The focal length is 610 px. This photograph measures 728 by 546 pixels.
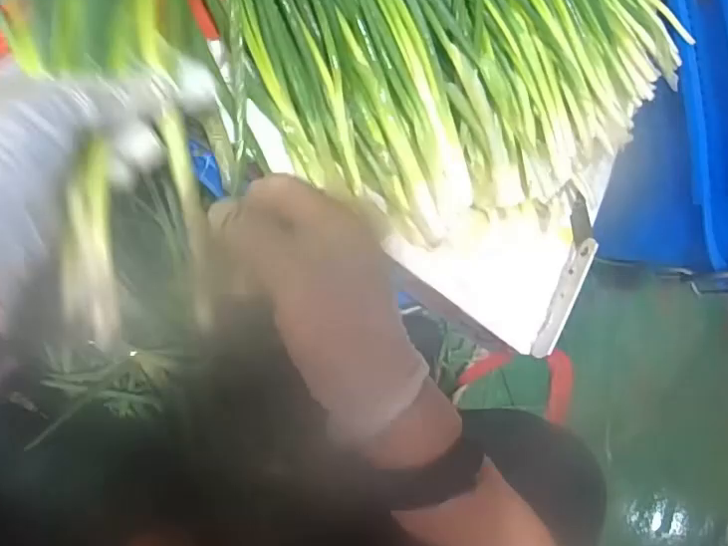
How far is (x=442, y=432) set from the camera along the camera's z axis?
0.894 ft

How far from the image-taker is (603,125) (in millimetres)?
415

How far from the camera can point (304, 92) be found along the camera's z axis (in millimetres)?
351

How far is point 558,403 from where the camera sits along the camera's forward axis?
0.902 meters

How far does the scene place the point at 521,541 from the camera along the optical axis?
0.274m

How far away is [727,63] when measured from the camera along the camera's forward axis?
58.4 cm

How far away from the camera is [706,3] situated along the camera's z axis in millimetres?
605

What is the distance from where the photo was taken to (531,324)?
41.1 cm

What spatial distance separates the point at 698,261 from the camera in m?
0.671
